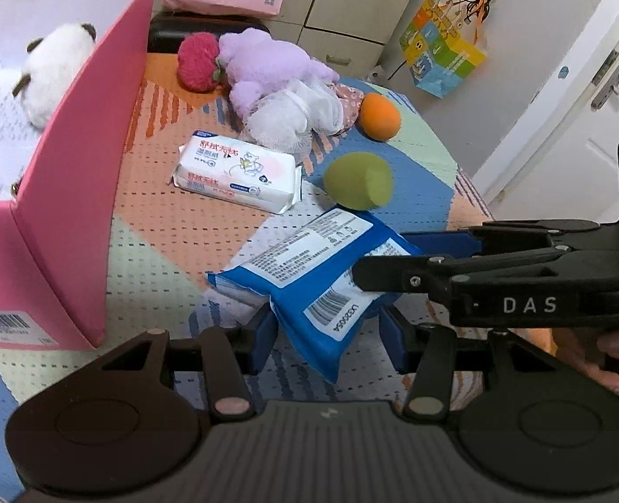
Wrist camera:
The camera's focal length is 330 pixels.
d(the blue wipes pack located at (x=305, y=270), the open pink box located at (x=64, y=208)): 11.7 cm
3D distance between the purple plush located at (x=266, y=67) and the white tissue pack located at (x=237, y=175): 10.9 cm
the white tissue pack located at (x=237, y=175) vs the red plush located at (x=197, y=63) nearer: the white tissue pack
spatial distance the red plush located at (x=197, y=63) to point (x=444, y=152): 30.0 cm
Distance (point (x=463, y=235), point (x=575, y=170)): 97.9 cm
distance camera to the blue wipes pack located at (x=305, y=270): 16.9 cm
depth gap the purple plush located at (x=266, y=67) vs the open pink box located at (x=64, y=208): 15.4 cm
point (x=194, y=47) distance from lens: 25.1 cm
